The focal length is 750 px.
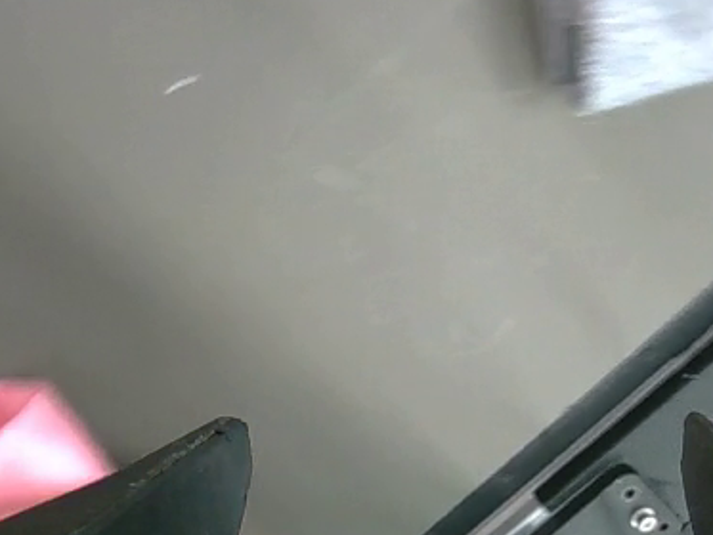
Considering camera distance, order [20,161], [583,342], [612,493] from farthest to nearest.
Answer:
[612,493], [583,342], [20,161]

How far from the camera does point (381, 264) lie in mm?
306

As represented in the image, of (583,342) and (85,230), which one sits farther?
(583,342)

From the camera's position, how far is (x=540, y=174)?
11.98 inches

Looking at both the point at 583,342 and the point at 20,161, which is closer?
the point at 20,161

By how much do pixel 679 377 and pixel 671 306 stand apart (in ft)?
0.152

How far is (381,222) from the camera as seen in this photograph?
29.9cm

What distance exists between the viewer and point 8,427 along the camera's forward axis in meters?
0.277

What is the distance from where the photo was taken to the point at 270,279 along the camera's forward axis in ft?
0.983

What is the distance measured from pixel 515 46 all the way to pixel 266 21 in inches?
3.57

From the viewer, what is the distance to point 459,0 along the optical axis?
27.3 cm

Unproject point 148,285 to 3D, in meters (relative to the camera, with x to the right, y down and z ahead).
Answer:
(-0.077, 0.007, 0.291)

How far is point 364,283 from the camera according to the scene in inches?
12.14

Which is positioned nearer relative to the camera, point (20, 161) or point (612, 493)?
point (20, 161)

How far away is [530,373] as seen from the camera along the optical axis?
13.53 inches

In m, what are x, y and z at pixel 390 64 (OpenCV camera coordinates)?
(0.013, -0.073, 0.276)

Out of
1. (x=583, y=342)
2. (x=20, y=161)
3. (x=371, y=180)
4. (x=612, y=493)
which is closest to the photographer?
(x=20, y=161)

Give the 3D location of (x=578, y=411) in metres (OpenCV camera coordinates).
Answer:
(0.111, 0.072, 0.361)

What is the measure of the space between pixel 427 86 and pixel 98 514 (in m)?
0.218

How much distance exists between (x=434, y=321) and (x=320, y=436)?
0.073 m

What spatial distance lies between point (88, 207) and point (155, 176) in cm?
2.5

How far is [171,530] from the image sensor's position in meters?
0.112

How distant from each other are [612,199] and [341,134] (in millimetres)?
121
